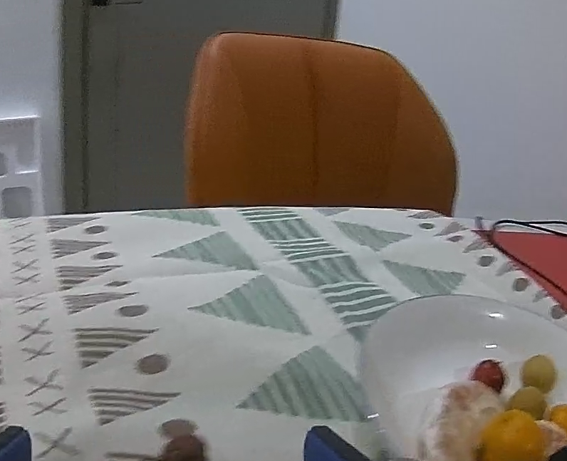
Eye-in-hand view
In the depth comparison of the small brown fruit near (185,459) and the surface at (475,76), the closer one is the small brown fruit near (185,459).
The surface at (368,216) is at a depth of 560 millimetres.
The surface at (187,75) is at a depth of 1630 millimetres.
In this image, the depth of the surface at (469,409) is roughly 273 millimetres.
